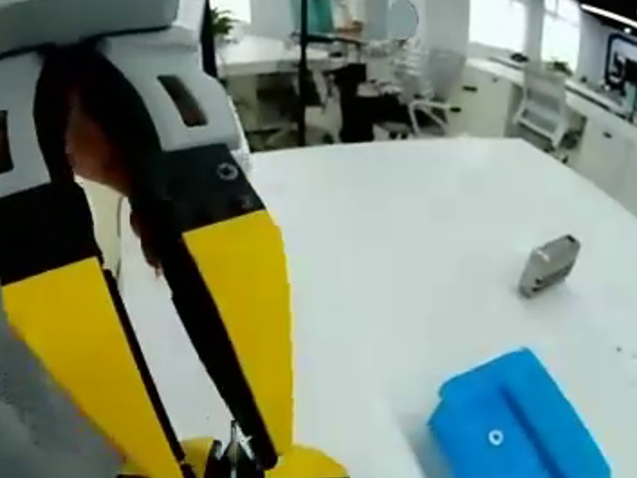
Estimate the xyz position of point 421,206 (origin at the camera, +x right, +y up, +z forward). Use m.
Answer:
(0.179, 0.056, 0.642)

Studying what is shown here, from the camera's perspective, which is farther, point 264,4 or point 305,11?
point 264,4

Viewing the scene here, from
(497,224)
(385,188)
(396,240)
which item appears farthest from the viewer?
(385,188)

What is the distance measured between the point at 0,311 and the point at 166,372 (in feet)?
0.559

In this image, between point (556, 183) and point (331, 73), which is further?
point (331, 73)

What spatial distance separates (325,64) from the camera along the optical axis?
208.6cm

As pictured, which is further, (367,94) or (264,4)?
(264,4)

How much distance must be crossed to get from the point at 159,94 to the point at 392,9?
4450mm

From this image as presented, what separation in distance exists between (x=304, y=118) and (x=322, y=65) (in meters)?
0.336

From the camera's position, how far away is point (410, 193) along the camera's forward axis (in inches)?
26.79

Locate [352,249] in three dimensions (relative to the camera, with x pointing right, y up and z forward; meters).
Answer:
(0.047, -0.015, 0.523)

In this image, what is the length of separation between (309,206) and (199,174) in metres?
0.522

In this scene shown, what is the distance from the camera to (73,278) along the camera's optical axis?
66mm

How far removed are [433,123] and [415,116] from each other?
136 millimetres

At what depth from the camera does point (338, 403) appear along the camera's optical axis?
32.6cm

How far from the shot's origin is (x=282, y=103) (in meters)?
2.523

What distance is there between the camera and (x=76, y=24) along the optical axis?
8.6 cm

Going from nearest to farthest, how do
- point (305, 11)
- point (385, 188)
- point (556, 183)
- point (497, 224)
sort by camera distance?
point (497, 224), point (385, 188), point (556, 183), point (305, 11)

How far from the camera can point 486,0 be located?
4284mm

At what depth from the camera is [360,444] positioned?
294 mm

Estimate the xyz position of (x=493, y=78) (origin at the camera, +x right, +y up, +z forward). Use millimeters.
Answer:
(1570, 1350, 2842)

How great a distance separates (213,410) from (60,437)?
0.449 ft

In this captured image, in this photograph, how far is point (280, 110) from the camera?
8.422 ft
